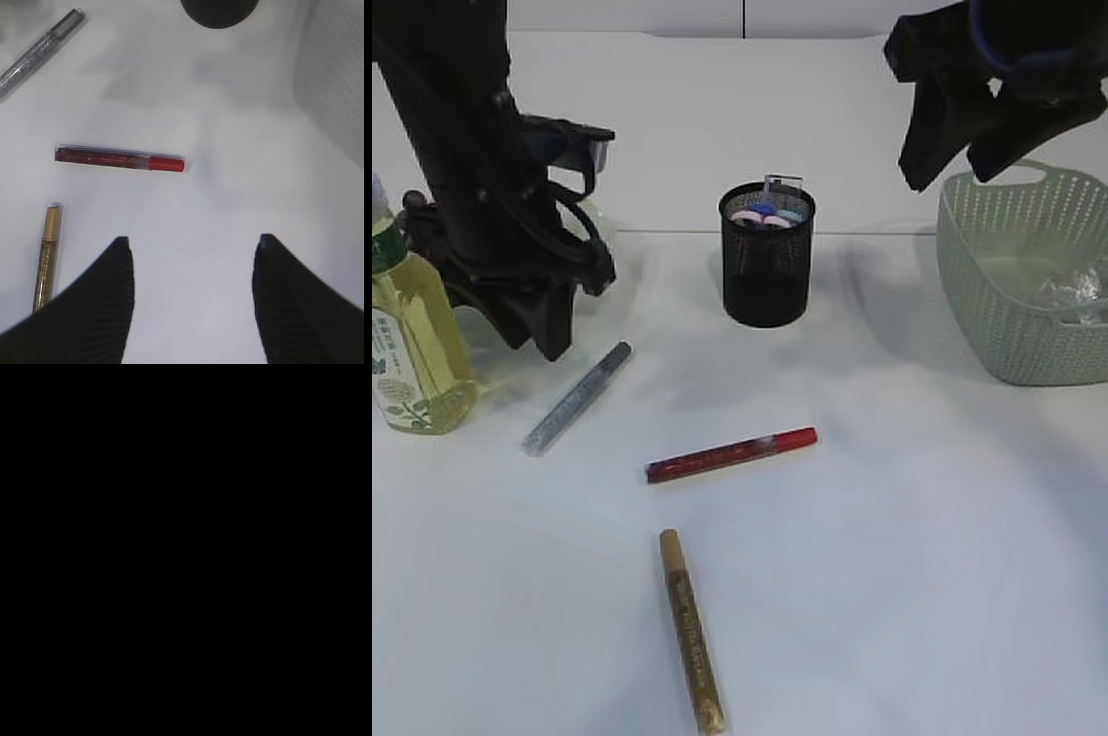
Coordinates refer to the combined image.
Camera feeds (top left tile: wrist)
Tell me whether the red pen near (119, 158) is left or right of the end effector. Hmm, left.
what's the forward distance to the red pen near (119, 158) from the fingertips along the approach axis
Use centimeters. The red pen near (119, 158): 23.2 centimetres.
